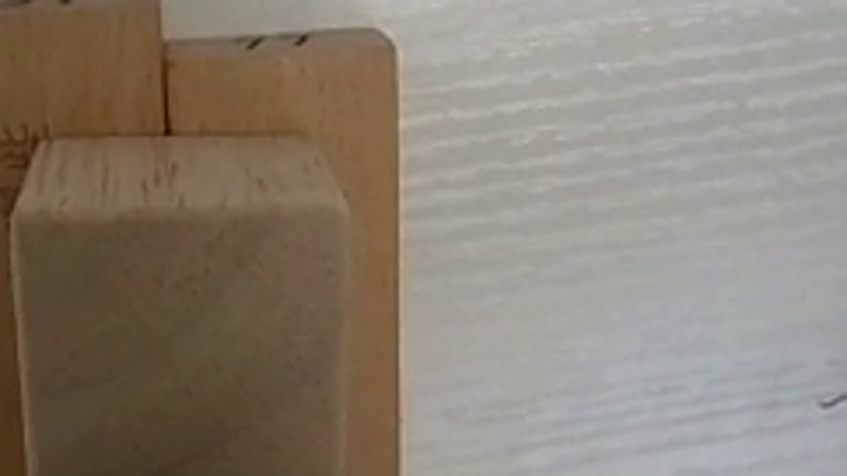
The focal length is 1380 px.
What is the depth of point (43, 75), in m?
0.146
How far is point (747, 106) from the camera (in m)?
0.162
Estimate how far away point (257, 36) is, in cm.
15.5
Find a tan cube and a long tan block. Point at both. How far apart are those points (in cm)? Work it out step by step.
Tan cube: pixel (176, 260), depth ≈ 12.0 cm
Long tan block: pixel (29, 68), depth ≈ 14.5 cm
Offset across the image ≈ 2.9 cm
Depth offset = 14.5 - 12.0 = 2.5 cm
Total distance = √(offset across the image² + depth offset²) = √(2.9² + 2.5²) = 3.8 cm
